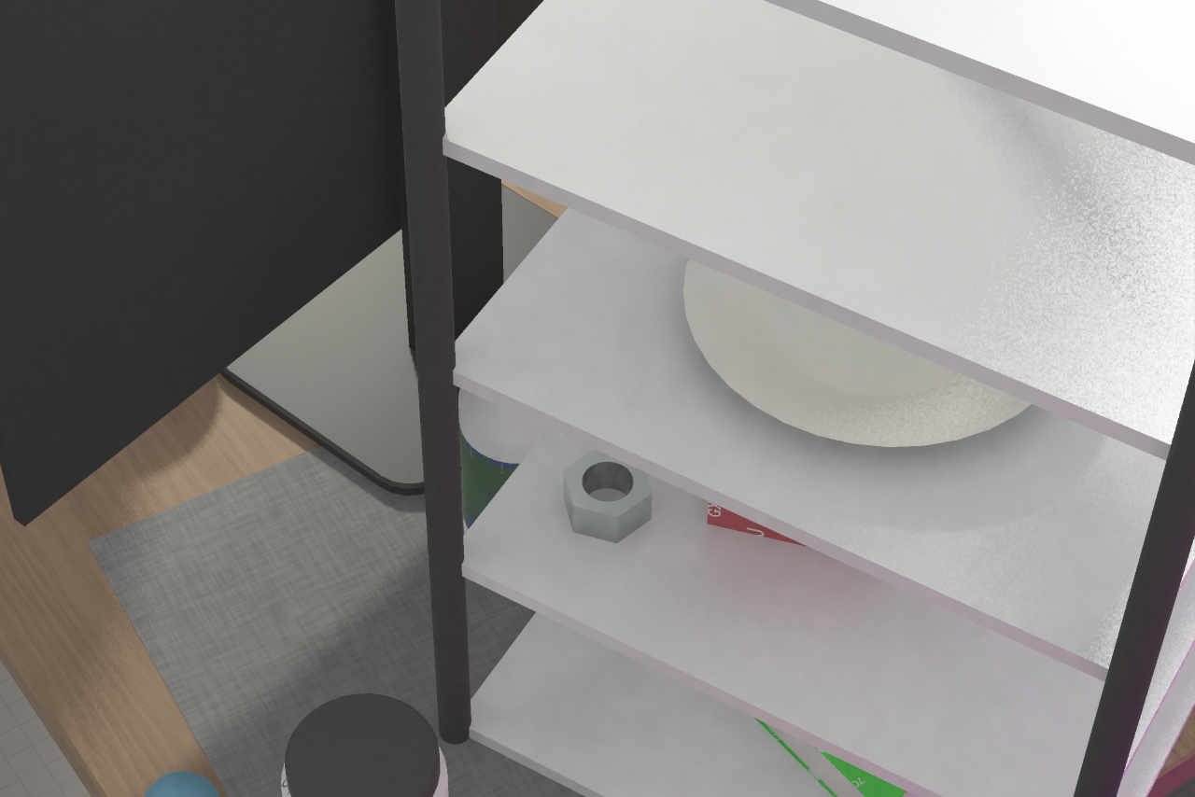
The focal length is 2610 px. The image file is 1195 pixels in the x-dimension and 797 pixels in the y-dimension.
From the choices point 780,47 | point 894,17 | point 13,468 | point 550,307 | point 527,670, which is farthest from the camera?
point 527,670

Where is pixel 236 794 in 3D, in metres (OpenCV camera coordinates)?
(-0.183, 0.201, 1.321)

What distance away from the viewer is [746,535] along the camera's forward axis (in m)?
1.247

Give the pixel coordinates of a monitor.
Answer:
(224, 224)

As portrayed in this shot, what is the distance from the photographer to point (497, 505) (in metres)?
1.257

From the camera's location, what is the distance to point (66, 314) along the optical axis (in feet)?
4.060

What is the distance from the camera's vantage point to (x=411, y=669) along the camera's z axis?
1.372m

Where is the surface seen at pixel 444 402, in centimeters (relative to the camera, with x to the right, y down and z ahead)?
(-6.7, 0.2, 114.0)

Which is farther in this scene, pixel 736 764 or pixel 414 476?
pixel 414 476

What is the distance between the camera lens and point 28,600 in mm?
1399

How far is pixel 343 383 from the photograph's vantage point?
149.0 centimetres

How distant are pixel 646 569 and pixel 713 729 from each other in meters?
0.143

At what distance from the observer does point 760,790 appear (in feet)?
4.315

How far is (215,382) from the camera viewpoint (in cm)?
150.3

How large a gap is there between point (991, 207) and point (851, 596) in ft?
0.913

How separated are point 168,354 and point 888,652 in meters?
0.396

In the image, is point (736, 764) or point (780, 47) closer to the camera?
point (780, 47)

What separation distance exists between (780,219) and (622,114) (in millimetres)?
84
